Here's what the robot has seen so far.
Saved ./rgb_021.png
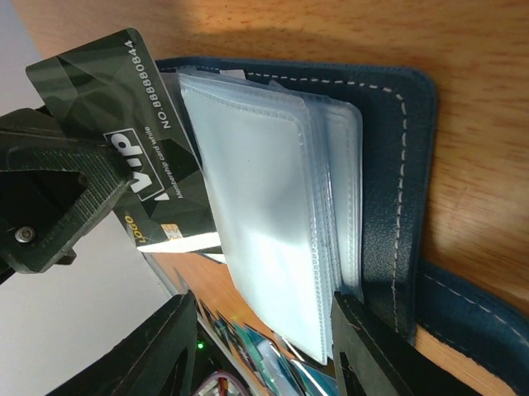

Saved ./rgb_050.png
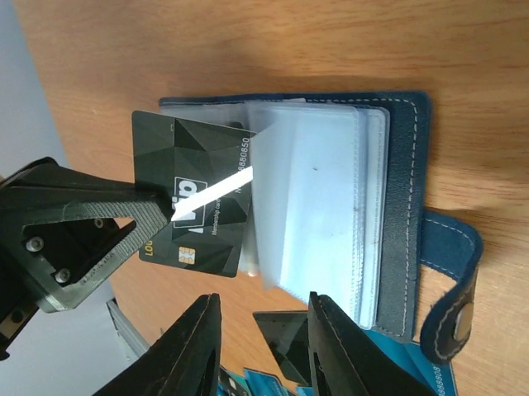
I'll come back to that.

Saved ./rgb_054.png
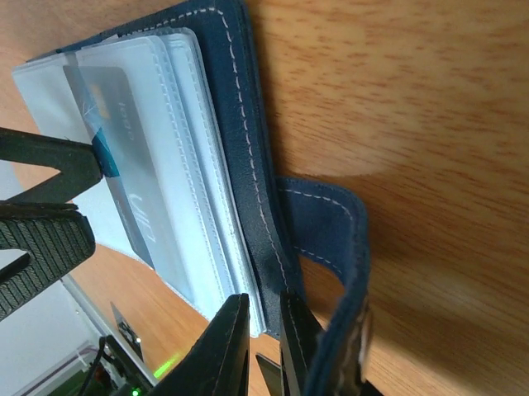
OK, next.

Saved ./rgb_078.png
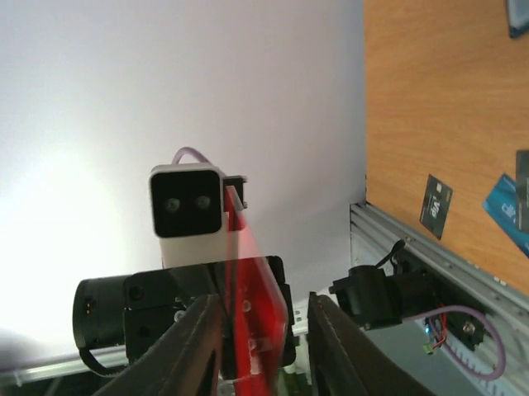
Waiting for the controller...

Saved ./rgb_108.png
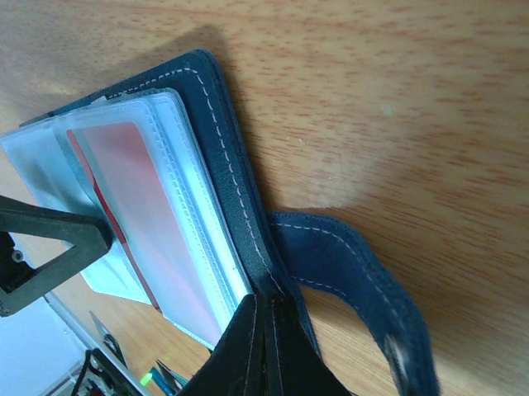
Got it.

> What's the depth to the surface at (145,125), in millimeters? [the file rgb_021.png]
Maybe 107 mm.
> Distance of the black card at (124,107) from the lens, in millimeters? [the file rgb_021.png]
About 104 mm from the camera.
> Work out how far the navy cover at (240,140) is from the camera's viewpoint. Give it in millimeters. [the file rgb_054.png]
Depth: 74 mm.
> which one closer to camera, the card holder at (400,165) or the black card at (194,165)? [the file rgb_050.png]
The card holder is closer to the camera.
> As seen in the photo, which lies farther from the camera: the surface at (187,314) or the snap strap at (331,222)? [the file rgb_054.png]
I think the surface at (187,314).
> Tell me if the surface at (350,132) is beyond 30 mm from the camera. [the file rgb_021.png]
Yes
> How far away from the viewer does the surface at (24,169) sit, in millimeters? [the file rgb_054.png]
The depth is 343 mm.
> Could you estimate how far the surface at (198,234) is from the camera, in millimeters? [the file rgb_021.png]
Somewhere near 133 mm.
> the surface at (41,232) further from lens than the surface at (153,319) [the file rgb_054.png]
No
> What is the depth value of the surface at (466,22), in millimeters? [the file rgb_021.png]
Around 43 mm.
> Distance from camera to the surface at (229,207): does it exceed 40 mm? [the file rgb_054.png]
Yes
